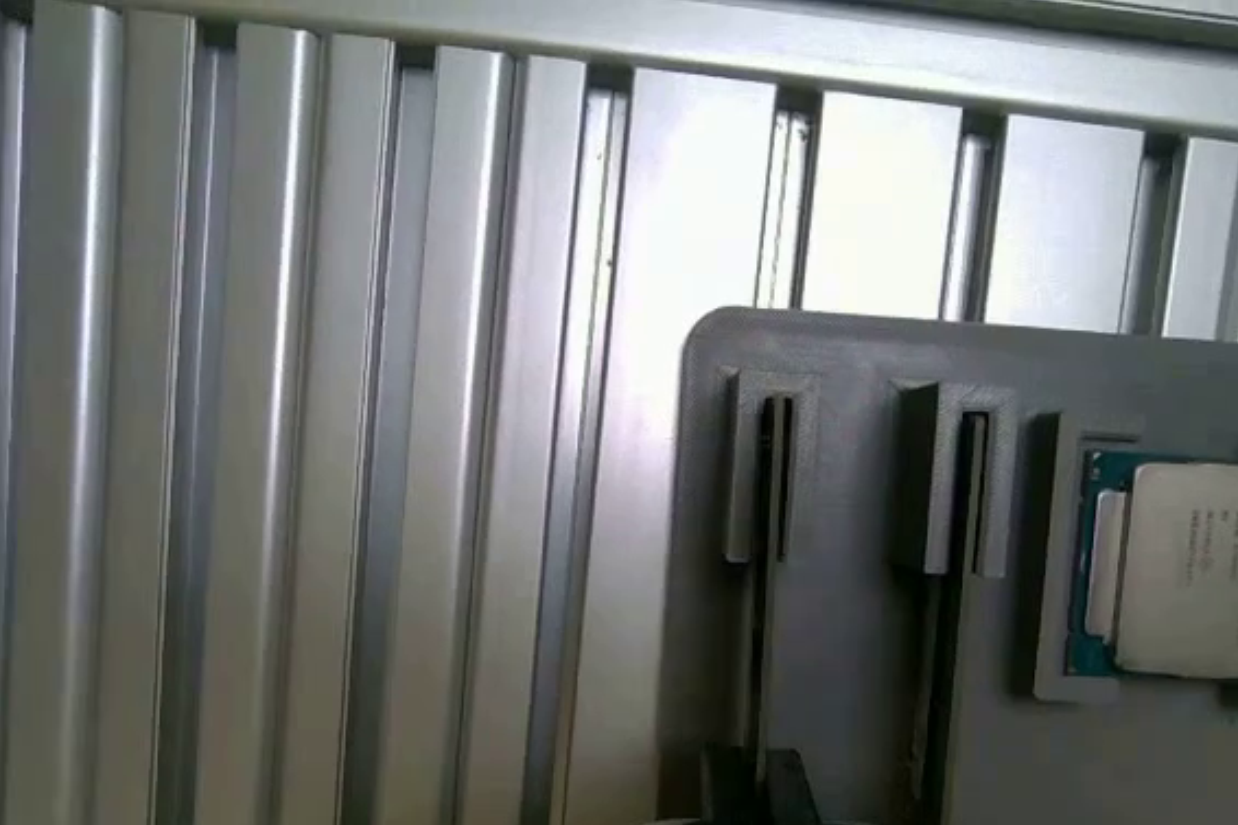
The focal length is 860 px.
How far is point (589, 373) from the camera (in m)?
0.183
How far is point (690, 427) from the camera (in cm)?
17.8
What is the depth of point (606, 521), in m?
0.182
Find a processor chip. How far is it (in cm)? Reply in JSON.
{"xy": [1204, 556], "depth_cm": 16.7}
